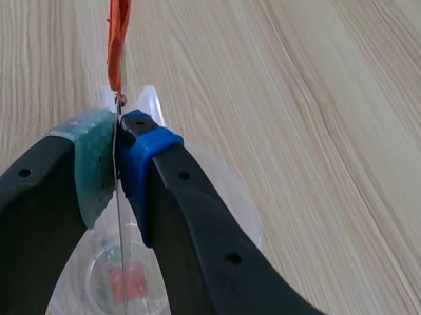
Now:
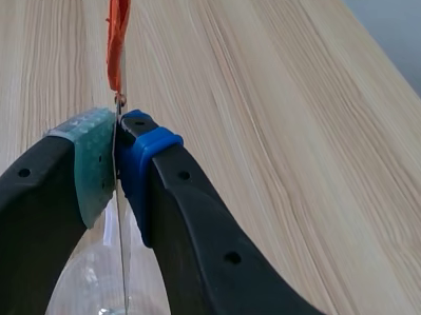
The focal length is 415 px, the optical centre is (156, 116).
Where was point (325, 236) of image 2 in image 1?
[364, 152]
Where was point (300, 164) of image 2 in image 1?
[328, 71]
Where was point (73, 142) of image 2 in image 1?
on the gripper
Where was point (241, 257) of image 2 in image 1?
on the gripper
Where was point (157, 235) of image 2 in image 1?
on the gripper
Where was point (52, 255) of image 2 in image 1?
on the gripper
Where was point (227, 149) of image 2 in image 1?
[242, 49]
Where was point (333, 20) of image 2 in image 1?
out of view
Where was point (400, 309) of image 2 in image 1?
out of view
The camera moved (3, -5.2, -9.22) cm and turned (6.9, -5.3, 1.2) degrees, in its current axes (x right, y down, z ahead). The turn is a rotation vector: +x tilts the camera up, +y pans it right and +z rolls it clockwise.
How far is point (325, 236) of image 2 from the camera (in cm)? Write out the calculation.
Same point in image 1: (364, 152)
Lens distortion: small
Without the rotation = (364, 152) rotated by (-6.9, 5.3, -1.2) degrees = (420, 201)
Disparity in x = 420 - 325 = 95 px
Pixels from centre = 420 - 156 = 264 px
Depth = (focal length · move right - pixels from centre · move ahead) / disparity = (415 · 3 - 264 · (-9.22)) / 95 = (1245 - (-2434.08)) / 95 = 3679.08 / 95 = 38.7 cm
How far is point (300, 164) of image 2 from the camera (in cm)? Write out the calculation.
Same point in image 1: (328, 71)
Lens distortion: small
Without the rotation = (328, 71) rotated by (-6.9, 5.3, -1.2) degrees = (373, 116)
Disparity in x = 373 - 300 = 73 px
Pixels from centre = 373 - 156 = 217 px
Depth = (focal length · move right - pixels from centre · move ahead) / disparity = (415 · 3 - 217 · (-9.22)) / 73 = (1245 - (-2000.74)) / 73 = 3245.74 / 73 = 44.5 cm
